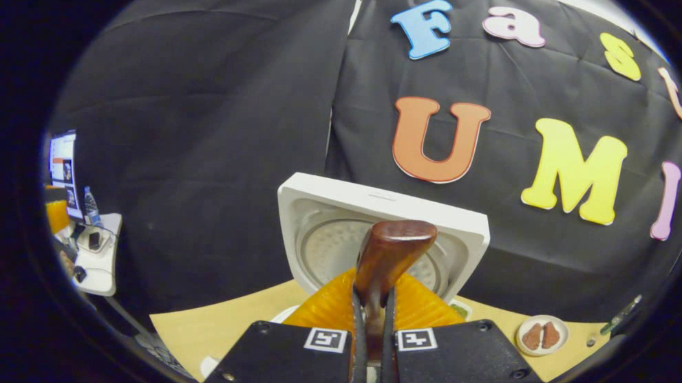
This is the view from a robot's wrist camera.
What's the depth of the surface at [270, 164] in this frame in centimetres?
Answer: 83.1 cm
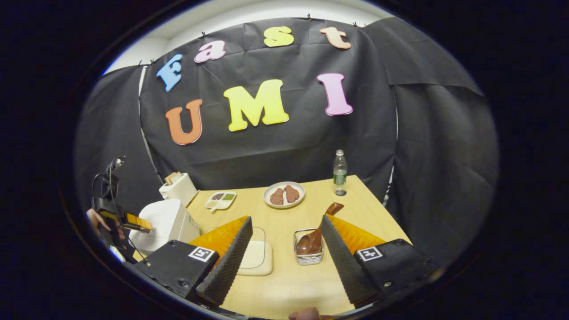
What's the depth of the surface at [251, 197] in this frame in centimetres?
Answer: 69.9 cm
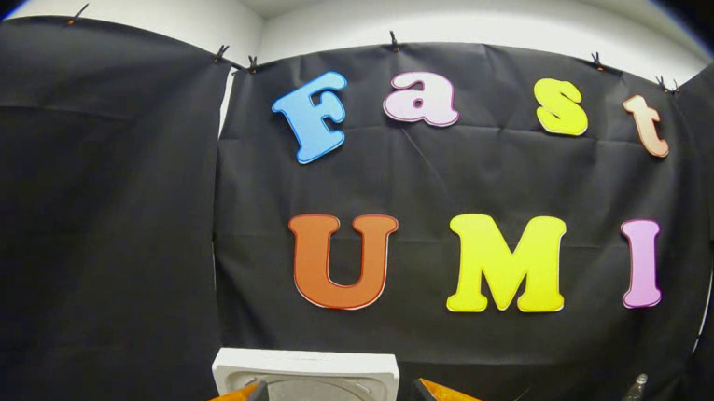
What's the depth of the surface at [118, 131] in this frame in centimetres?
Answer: 61.1 cm
